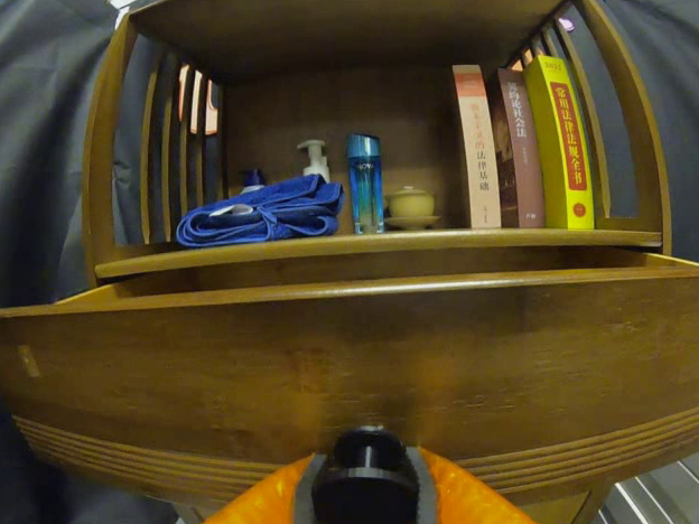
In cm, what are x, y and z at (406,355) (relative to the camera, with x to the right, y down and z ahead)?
(2.2, 4.2, 13.9)

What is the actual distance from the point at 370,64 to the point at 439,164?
0.274 metres

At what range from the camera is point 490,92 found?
478 millimetres

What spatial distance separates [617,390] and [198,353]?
0.663ft

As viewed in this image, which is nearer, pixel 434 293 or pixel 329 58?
pixel 434 293

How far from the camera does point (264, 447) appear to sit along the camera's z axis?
0.147 metres

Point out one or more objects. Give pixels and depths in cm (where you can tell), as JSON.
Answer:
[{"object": "tall blue bottle", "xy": [366, 184], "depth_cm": 59.3}, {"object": "small lidded cup", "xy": [411, 205], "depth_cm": 56.2}, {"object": "dark round knob", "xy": [364, 480]}, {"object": "wooden drawer", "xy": [375, 364], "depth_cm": 14.1}, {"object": "cabinet", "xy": [364, 6]}, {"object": "white pump bottle", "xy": [316, 160], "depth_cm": 61.8}]

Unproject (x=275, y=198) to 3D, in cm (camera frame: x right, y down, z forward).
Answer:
(-8.9, -8.9, 43.0)

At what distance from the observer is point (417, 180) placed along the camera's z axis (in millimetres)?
645

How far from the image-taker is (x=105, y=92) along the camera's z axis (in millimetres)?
305

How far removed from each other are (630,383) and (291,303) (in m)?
0.171

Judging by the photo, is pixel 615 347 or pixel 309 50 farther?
pixel 309 50

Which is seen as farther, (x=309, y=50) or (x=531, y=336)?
(x=309, y=50)

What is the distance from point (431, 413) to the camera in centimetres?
14.2

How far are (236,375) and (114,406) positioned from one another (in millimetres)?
84

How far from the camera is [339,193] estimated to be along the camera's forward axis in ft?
1.611

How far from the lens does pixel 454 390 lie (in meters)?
0.140

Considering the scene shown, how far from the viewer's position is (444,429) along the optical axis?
0.142m
